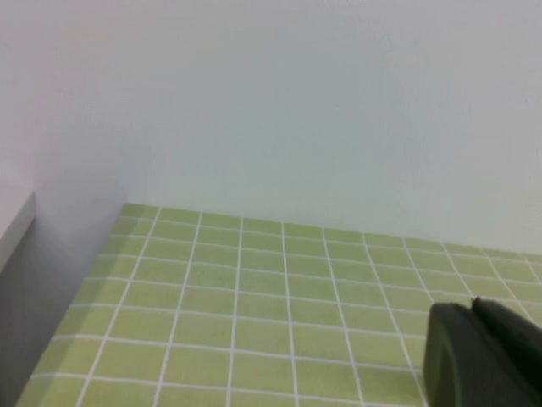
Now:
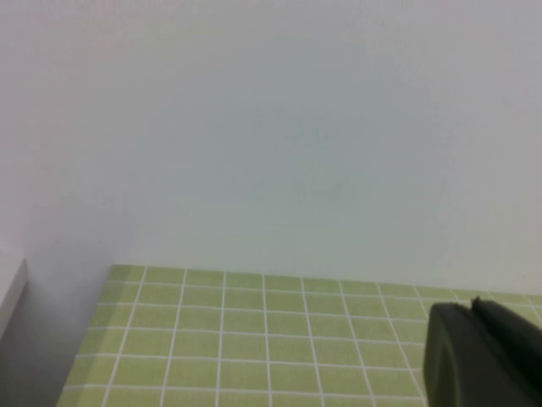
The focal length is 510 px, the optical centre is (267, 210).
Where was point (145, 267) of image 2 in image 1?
[158, 208]
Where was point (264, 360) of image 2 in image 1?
[282, 297]
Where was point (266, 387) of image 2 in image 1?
[283, 321]
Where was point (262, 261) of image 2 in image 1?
[280, 208]
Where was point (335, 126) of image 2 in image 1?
[368, 59]
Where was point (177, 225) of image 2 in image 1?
[195, 162]
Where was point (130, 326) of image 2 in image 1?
[142, 257]
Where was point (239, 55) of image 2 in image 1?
out of view
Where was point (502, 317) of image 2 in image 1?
on the gripper
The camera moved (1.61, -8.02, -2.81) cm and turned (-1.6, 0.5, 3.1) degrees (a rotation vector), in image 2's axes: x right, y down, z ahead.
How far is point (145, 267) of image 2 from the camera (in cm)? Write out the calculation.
In image 1: (158, 208)
Lens distortion: small
Corrected for the turn = (158, 208) rotated by (1.6, -0.5, -3.1) degrees = (153, 200)
Disparity in y = 200 - 267 = -67 px
Pixels from centre = 200 - 210 = -10 px
Depth = (focal length * move down - pixels from centre * move ahead) / disparity = (510 * (-8.02) - (-10) * (-2.81)) / (-67) = (-4090.2 - 28.1) / (-67) = -4118.3 / (-67) = 61.5 cm
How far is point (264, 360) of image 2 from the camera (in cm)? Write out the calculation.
In image 1: (282, 297)
Lens distortion: small
Corrected for the turn = (282, 297) rotated by (1.6, -0.5, -3.1) degrees = (282, 282)
Disparity in y = 282 - 360 = -78 px
Pixels from centre = 282 - 210 = 72 px
Depth = (focal length * move down - pixels from centre * move ahead) / disparity = (510 * (-8.02) - 72 * (-2.81)) / (-78) = (-4090.2 - (-202.32)) / (-78) = -3887.88 / (-78) = 49.8 cm
